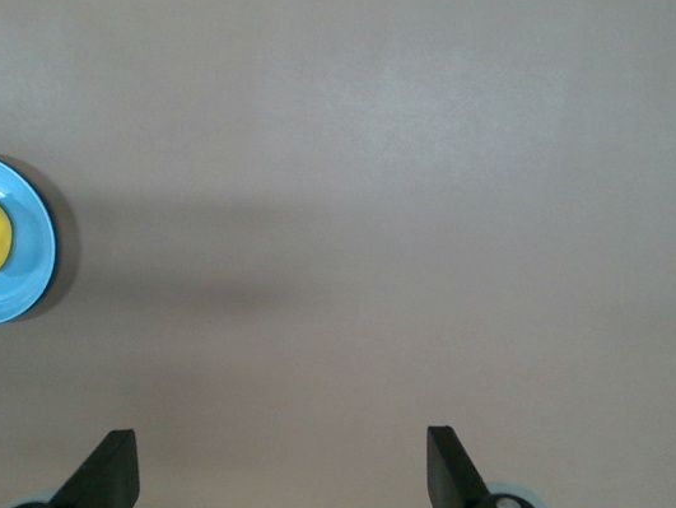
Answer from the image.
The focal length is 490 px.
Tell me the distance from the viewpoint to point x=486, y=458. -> 24.0in
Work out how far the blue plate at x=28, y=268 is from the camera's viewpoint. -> 21.8in
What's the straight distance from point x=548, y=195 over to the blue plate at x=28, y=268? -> 23.4in
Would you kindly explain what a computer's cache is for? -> A cache keeps frequently used data close at hand so the computer can get to it faster.
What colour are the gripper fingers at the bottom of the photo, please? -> Black
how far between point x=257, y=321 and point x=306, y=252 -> 4.0in
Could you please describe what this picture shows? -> It shows a plain, greyish surface with a round object partly in view at the left edge and two dark gripper fingers at the bottom.
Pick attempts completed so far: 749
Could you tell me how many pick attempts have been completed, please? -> 749 pick attempts
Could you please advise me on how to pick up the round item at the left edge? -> Grip it gently by the rim and keep it level so that whatever is on it doesn't slide off.
